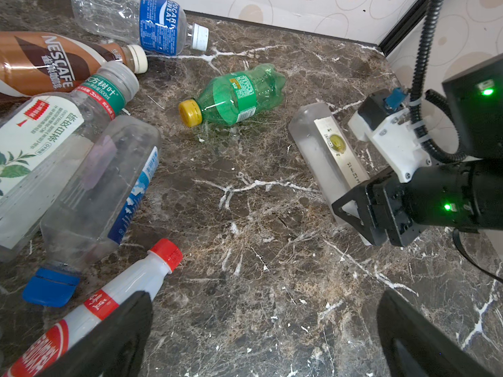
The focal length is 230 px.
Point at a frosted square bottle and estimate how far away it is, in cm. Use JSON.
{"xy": [324, 148], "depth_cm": 33.1}
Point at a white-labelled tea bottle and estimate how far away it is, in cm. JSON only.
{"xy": [10, 155], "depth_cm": 17.8}
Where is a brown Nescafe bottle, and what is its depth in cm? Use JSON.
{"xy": [28, 63], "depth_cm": 21.7}
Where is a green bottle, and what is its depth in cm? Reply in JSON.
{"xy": [236, 95], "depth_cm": 29.2}
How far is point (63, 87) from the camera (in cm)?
24.4
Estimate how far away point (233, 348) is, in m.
0.23
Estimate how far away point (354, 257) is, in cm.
33.1
